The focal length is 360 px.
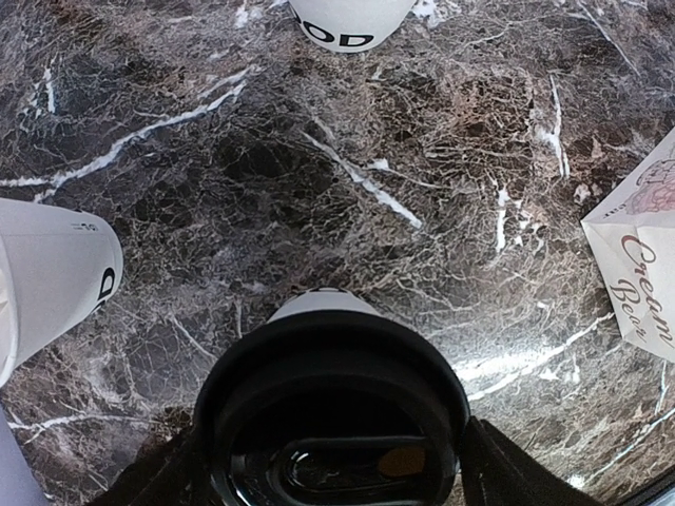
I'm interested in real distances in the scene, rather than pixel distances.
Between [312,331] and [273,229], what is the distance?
0.117 m

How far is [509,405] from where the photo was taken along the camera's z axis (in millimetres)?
220

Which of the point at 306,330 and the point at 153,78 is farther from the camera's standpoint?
the point at 153,78

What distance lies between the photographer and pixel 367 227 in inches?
8.02

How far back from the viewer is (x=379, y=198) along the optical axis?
0.663 feet

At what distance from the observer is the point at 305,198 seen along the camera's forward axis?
0.201 metres

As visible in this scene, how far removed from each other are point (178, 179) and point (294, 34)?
11.2cm

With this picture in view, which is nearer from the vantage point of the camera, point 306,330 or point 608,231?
point 306,330

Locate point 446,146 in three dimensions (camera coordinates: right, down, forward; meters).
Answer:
(0.069, -0.064, 0.199)

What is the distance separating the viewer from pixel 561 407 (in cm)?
22.3

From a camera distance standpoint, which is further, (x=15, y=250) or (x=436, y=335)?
(x=436, y=335)

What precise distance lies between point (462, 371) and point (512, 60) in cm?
20.7

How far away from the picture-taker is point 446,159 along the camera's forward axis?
0.657 ft

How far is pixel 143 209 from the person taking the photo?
0.199 m

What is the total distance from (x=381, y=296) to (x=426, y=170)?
78 mm

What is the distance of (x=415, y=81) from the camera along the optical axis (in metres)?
0.194

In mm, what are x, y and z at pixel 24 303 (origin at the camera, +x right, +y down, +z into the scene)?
(-115, 18, 102)

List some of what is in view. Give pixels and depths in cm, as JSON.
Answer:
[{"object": "white cup", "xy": [53, 275], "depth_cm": 12.5}, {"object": "black lid", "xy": [333, 368], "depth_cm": 8.6}]
